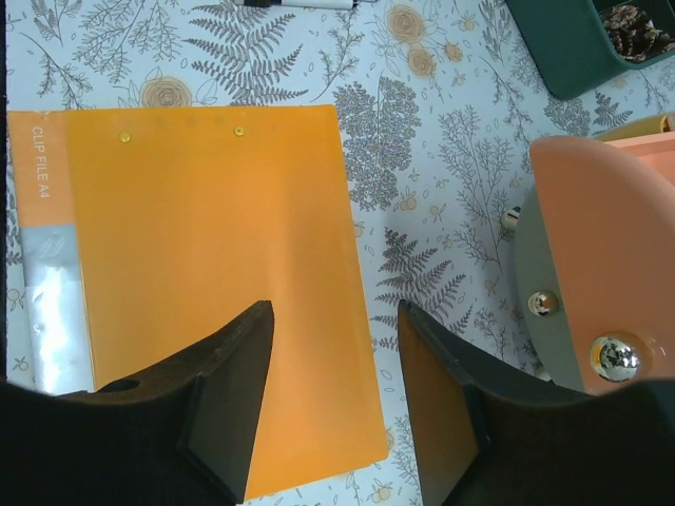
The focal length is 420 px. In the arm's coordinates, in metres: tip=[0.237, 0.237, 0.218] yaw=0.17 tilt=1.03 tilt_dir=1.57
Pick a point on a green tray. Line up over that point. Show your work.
Green tray: pixel (575, 57)
Going straight down, the gripper lands at: (273, 313)
Gap right in the picture ≈ 0.271 m
Gap up in the picture ≈ 0.240 m
Picture right, in the arm's axes = (cos(yaw), sin(yaw)) = (cos(0.17), sin(0.17)) = (0.986, 0.169)
Picture up, in the arm's axes = (-sin(yaw), cos(yaw)) = (-0.169, 0.986)
Move = gap right · picture right + gap up · picture up = 0.271 · (0.986, 0.169) + 0.240 · (-0.169, 0.986) = (0.227, 0.282) m
Goal = tip + move = (0.237, 0.237) + (0.227, 0.282) = (0.464, 0.519) m
Distance to move = √(0.227² + 0.282²) = 0.362 m
Already lined up (within 0.02 m)? 0.362 ≥ 0.02, so no
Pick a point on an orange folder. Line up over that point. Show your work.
Orange folder: pixel (209, 211)
Going straight down, the gripper lands at: (273, 313)
Gap right in the picture ≈ -0.053 m
Gap up in the picture ≈ 0.080 m
Picture right, in the arm's axes = (cos(yaw), sin(yaw)) = (cos(0.17), sin(0.17)) = (0.986, 0.169)
Picture up, in the arm's axes = (-sin(yaw), cos(yaw)) = (-0.169, 0.986)
Move = gap right · picture right + gap up · picture up = -0.053 · (0.986, 0.169) + 0.080 · (-0.169, 0.986) = (-0.066, 0.070) m
Goal = tip + move = (0.237, 0.237) + (-0.066, 0.070) = (0.171, 0.307) m
Distance to move = √((-0.066)² + 0.070²) = 0.096 m
Already lined up (within 0.02 m)? 0.096 ≥ 0.02, so no
